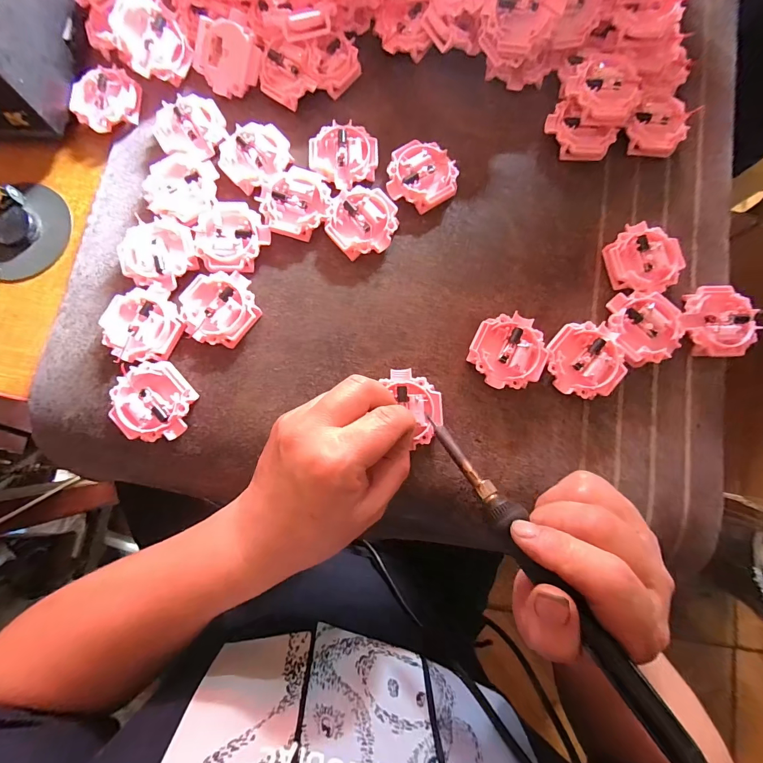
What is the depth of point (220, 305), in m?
0.255
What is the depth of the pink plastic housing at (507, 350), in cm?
26.2
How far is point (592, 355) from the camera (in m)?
0.251
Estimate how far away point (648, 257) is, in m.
0.267
